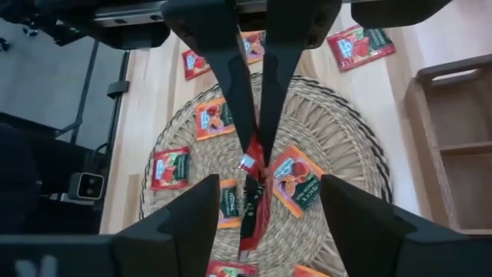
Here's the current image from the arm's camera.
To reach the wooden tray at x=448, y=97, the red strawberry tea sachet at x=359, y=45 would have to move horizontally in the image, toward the right.
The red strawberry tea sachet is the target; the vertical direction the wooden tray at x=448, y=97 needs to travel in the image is up.
